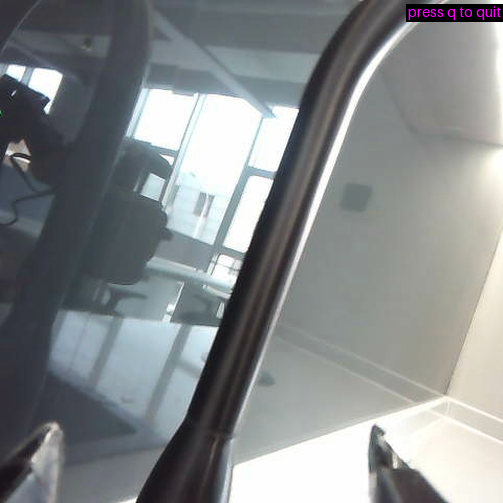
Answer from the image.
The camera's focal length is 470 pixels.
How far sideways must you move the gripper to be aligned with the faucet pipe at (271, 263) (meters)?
right: 0.014 m
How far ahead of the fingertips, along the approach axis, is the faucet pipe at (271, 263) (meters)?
0.111 m
